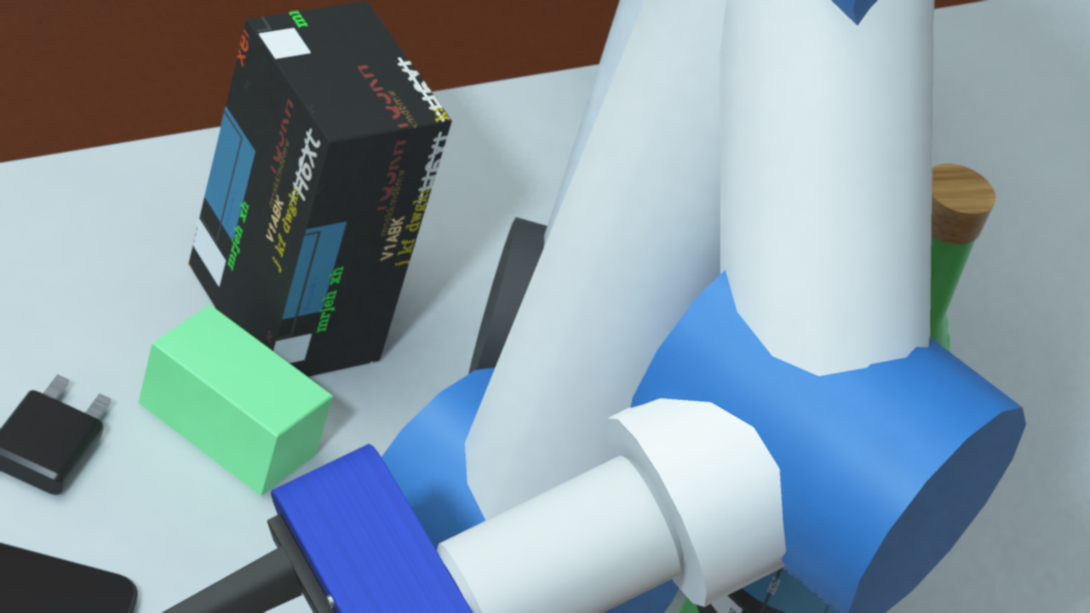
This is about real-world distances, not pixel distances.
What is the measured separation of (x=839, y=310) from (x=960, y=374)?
0.05 meters

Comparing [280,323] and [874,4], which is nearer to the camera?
[874,4]

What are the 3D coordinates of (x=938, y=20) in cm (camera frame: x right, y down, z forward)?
(23.4, -17.0, 190.4)

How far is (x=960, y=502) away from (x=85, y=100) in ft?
5.61

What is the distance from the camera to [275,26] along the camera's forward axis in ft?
4.88

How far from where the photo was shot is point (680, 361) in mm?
1136

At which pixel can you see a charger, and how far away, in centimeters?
(49, 438), 146.8 centimeters

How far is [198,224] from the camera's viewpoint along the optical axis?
5.164 feet

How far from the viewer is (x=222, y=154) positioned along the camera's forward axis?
1.54m

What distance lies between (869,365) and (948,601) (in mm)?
459

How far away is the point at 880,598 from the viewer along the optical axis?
115.3 centimetres

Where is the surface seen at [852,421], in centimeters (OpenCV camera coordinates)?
(10.7, 4.0, 111.2)

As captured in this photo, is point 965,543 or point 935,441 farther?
point 965,543

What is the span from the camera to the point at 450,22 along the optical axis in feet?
9.71

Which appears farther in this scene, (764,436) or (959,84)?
(959,84)

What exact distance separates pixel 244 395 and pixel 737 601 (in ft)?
0.81

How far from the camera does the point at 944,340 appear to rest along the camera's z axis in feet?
4.40

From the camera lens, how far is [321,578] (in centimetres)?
112.9
